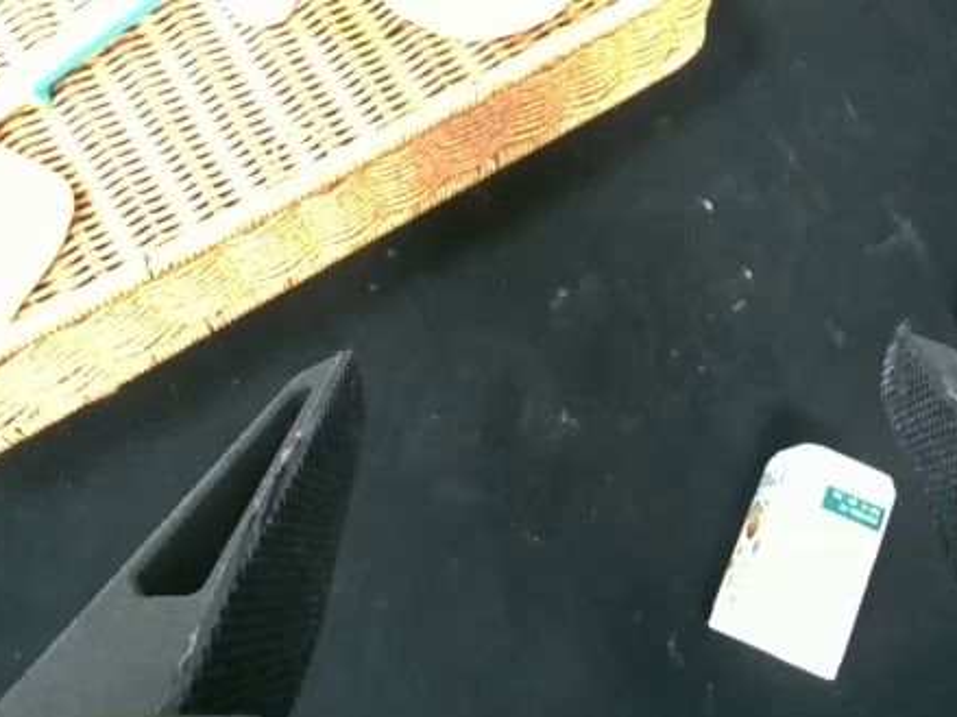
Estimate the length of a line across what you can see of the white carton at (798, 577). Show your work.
True size ≈ 7.8 cm
Endpoints: (770, 653), (843, 457)
Apparent size = √((843 - 770)² + (653 - 457)²) = 209 px
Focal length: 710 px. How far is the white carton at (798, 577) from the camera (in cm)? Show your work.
Depth = focal length · true size / apparent size = 710 · 7.8 / 209 = 26.5 cm
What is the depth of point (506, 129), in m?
0.30
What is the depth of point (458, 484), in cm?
29.7
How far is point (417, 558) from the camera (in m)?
0.29
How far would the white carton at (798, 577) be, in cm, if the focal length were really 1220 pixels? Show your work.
Depth = focal length · true size / apparent size = 1220 · 7.8 / 209 = 45.5 cm
